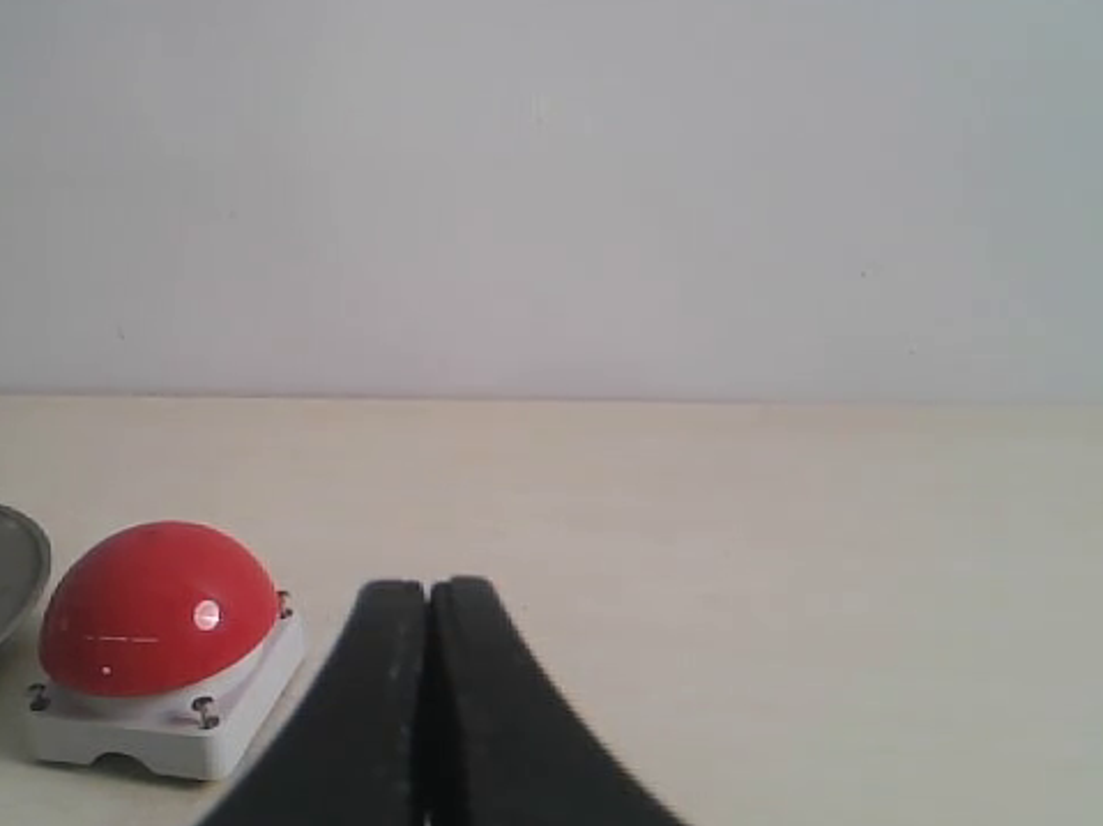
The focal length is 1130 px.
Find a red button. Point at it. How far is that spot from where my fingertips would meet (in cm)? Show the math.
Where the fingertips would meet: at (429, 665), depth ≈ 12.0 cm
Red button: at (166, 603), depth ≈ 42.2 cm
Ahead = object depth - fingertip depth = 42.2 - 12.0 = 30.2 cm
Right of the fingertips ≈ -9.4 cm
Down from the fingertips ≈ 6.2 cm
Straight-line distance = √(ahead² + right² + down²) = √(30.2² + (-9.4)² + 6.2²) = 32.2 cm
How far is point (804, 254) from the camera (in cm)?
65.4
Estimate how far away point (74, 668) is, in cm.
41.8
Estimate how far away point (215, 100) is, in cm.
67.8
